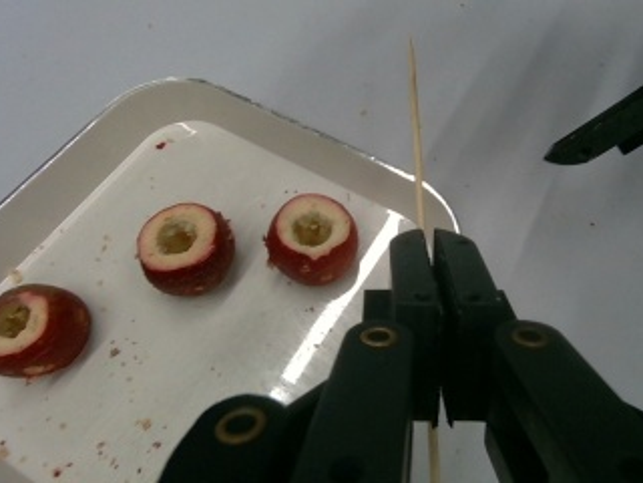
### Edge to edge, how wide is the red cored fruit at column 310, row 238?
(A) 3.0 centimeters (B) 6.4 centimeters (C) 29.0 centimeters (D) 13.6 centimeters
A

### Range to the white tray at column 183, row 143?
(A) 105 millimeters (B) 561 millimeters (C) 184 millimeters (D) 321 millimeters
C

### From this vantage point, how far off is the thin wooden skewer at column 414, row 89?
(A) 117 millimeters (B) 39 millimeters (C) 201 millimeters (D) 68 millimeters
C

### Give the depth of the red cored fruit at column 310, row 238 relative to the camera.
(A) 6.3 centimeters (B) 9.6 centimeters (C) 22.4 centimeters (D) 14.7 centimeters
D

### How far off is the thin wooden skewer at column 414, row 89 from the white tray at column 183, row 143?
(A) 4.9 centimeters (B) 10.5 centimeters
B

